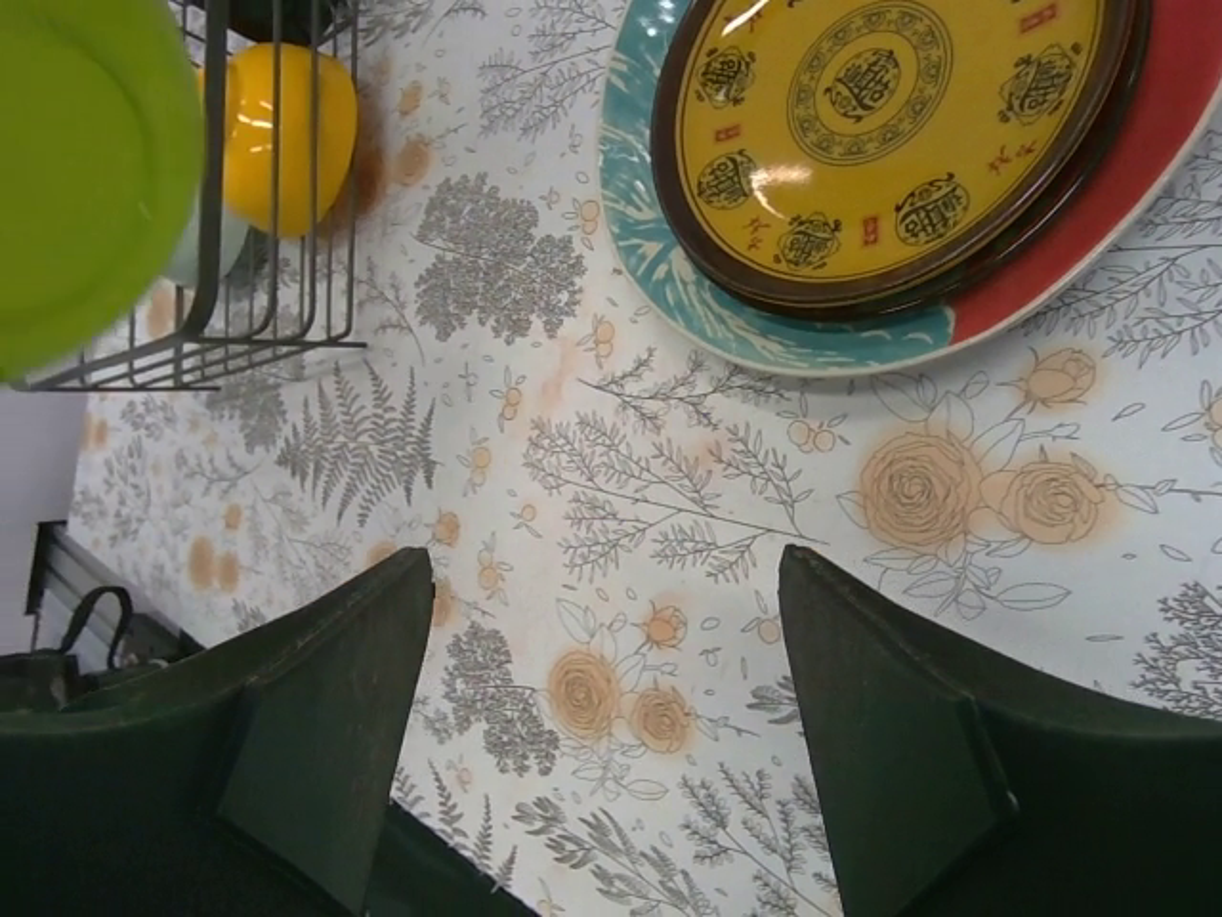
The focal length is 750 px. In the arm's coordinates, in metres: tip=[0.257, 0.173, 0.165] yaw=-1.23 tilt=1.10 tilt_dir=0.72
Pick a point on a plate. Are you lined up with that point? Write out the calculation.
Plate: at (846, 144)
Where the gripper would land if lowered vertically: (853, 555)
Gap right in the picture ≈ 0.013 m
Gap up in the picture ≈ 0.135 m
Picture right, in the arm's axes = (cos(yaw), sin(yaw)) = (cos(-1.23), sin(-1.23)) = (0.334, -0.942)
Picture up, in the arm's axes = (-sin(yaw), cos(yaw)) = (0.942, 0.334)
Move = gap right × picture right + gap up × picture up = 0.013 × (0.334, -0.942) + 0.135 × (0.942, 0.334) = (0.132, 0.033) m
New position = tip + move = (0.257, 0.173) + (0.132, 0.033) = (0.389, 0.206) m
Distance to move = √(0.132² + 0.033²) = 0.136 m
Lined up (within 0.02 m)? 0.136 ≥ 0.02, so no
